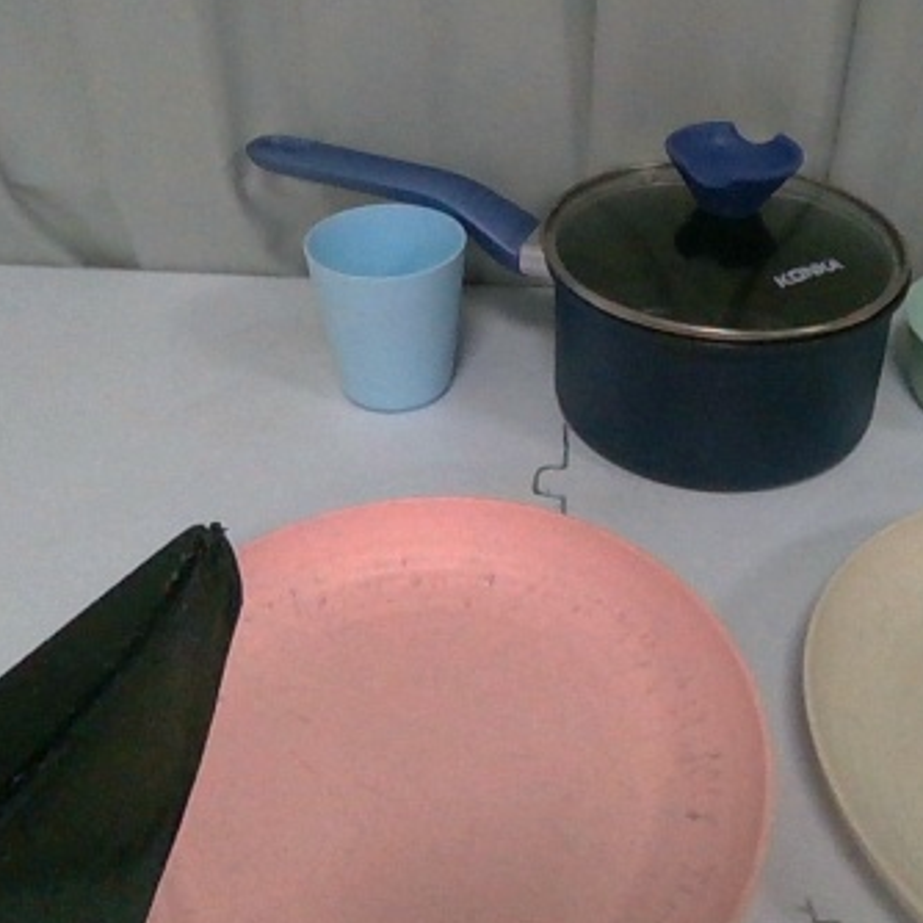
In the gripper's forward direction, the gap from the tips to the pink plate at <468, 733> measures 18cm.
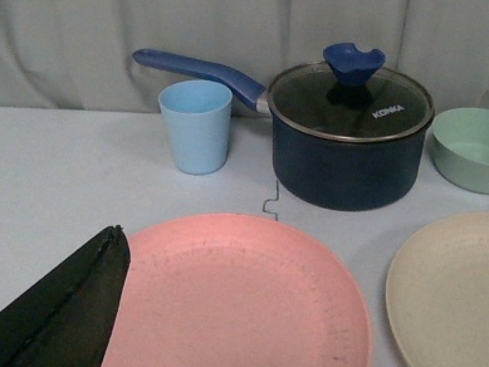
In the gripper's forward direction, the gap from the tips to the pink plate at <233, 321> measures 18cm.
